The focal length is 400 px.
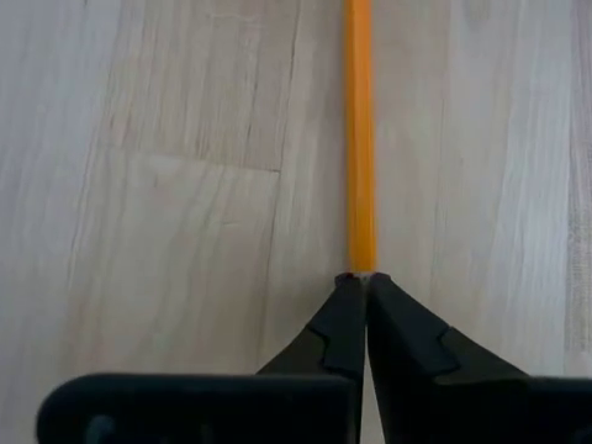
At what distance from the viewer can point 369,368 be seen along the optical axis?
91 millimetres

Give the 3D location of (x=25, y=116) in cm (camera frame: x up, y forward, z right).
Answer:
(2.1, 8.2, -5.4)

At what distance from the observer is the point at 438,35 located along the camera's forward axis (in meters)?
0.099

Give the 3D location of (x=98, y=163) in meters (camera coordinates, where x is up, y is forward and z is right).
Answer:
(0.012, 0.084, -0.041)

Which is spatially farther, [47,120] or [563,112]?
[563,112]

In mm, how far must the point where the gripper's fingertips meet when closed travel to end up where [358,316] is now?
33

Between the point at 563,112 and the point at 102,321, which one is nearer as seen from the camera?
the point at 102,321

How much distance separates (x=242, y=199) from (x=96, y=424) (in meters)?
0.057

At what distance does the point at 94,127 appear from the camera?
0.084 meters

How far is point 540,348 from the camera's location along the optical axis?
98 millimetres

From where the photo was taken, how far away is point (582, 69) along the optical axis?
0.346 feet

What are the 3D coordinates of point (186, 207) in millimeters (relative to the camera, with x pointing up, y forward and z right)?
(3, 86, -23)

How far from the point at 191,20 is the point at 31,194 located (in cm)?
4.9

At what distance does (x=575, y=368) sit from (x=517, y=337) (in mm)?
19

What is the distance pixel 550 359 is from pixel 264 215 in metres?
0.082

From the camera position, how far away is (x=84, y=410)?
36 mm

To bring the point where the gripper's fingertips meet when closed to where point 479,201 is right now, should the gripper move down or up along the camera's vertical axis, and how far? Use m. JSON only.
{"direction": "up", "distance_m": 0.025}

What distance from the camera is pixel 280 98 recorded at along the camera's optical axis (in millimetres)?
91

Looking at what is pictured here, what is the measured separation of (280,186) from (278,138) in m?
0.011

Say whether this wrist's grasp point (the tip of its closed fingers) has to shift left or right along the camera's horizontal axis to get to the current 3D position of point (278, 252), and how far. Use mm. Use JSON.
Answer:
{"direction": "left", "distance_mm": 19}

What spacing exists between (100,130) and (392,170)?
0.212ft

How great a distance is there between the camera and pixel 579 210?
4.04 inches

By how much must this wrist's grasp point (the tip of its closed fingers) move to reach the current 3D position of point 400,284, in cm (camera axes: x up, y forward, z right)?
(0.5, -1.6, 0.9)

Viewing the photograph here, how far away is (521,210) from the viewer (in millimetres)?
99
